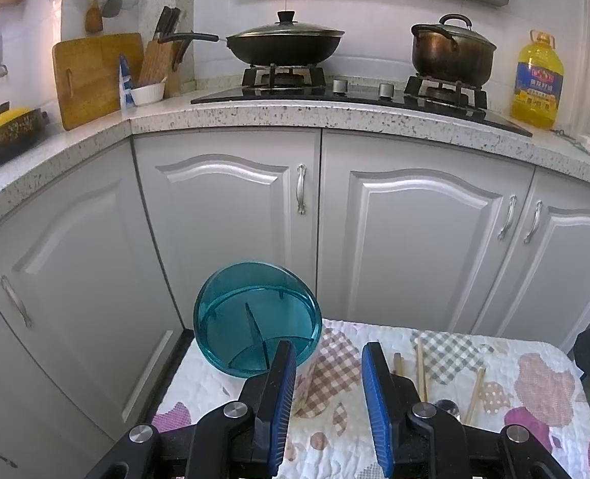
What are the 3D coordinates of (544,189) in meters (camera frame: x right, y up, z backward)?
(0.525, 0.127, -0.512)

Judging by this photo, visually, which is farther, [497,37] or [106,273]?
[497,37]

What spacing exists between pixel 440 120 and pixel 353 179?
0.212 meters

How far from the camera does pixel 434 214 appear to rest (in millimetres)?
615

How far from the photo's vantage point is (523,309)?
684 mm

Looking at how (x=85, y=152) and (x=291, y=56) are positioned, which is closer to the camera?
(x=85, y=152)

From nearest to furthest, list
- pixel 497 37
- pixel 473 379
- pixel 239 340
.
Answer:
pixel 239 340
pixel 473 379
pixel 497 37

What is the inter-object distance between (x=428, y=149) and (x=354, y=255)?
296mm

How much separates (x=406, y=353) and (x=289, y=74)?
78.6 centimetres

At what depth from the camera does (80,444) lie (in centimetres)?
47.2

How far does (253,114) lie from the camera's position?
1.852 feet

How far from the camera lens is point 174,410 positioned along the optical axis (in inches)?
12.64

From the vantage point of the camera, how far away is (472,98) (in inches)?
28.84

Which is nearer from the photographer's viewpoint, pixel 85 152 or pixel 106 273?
pixel 85 152

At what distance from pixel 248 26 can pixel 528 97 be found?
3.260ft

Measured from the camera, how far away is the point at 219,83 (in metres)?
1.099

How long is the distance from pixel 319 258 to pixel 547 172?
56.4 centimetres

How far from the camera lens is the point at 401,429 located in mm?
67

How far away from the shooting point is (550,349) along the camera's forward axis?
1.174ft

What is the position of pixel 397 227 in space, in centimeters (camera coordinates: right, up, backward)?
(21.9, 2.8, -65.3)

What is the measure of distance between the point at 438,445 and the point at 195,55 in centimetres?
135.1

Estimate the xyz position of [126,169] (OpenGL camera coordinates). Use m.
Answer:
(-0.407, 0.177, -0.670)

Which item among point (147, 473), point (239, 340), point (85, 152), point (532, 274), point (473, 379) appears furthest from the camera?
point (532, 274)
